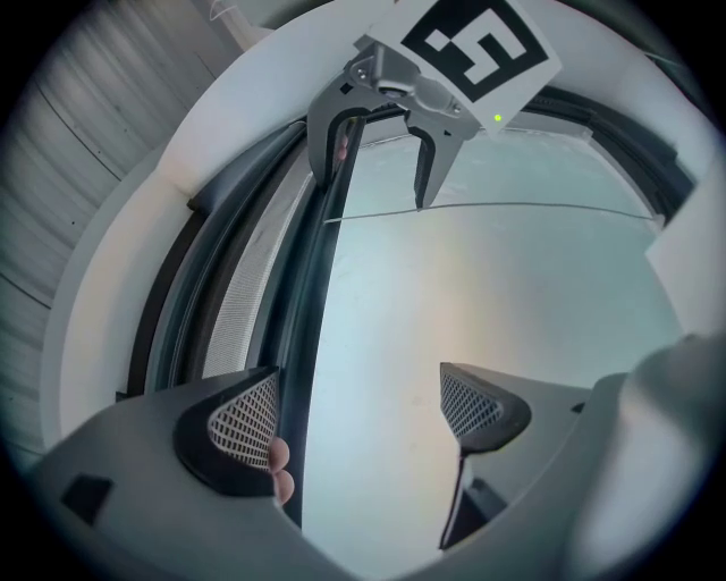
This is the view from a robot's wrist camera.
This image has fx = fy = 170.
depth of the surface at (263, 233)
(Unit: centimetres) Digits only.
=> 23.2
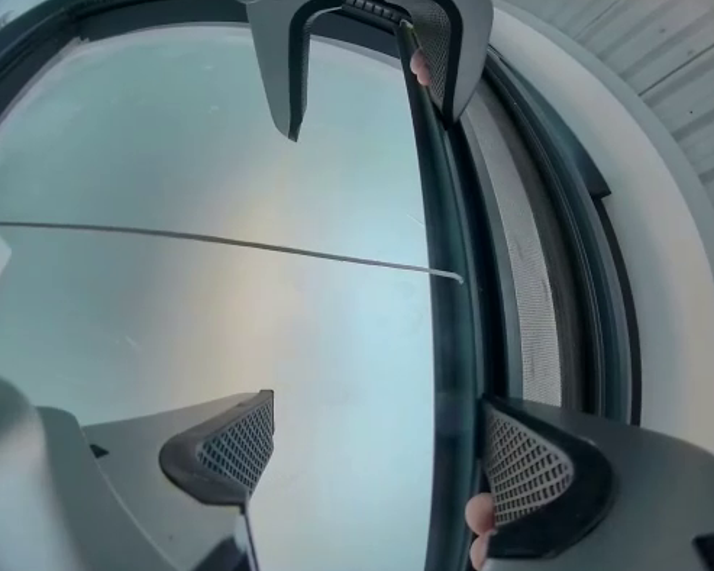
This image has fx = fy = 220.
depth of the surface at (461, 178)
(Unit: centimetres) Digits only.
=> 9.4
